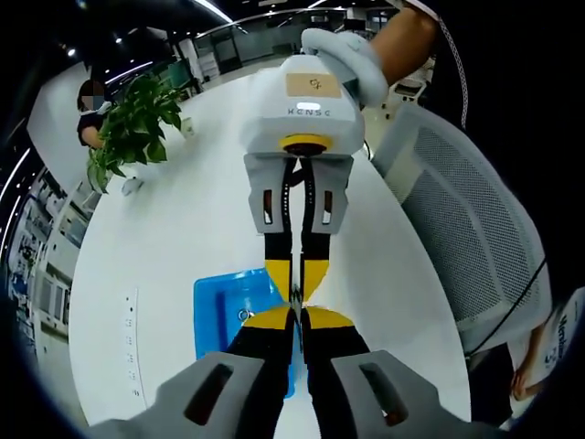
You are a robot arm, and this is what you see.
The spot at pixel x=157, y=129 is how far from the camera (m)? Approximately 0.403 meters.
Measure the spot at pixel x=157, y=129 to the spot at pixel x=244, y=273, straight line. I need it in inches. Approximately 19.5 inches.
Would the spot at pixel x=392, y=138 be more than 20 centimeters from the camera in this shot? Yes.
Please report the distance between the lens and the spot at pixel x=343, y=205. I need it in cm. Approximately 14.8 centimeters.
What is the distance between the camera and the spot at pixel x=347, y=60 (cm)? Approximately 7.1 centimeters.
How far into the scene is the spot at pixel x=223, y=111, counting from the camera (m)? Approximately 0.752 meters.
